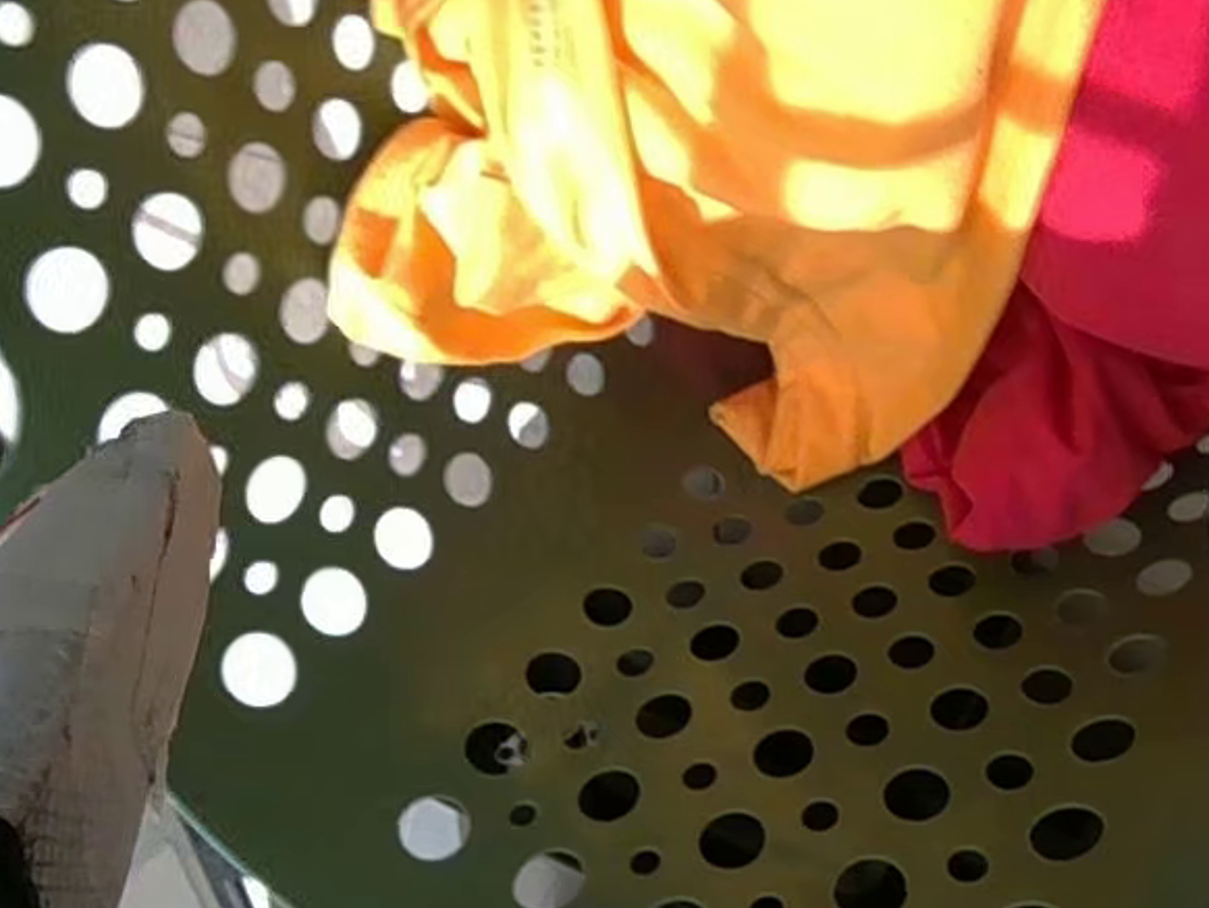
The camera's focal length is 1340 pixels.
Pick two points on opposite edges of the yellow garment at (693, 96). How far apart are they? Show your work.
Actual size ≈ 16.4 cm
Opposite edges: (417, 62), (1056, 141)
Size in pixels = √((1056 − 417)² + (141 − 62)²) = 644 px
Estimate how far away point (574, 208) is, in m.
0.329
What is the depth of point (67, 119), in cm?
30.6
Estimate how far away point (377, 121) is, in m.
0.371
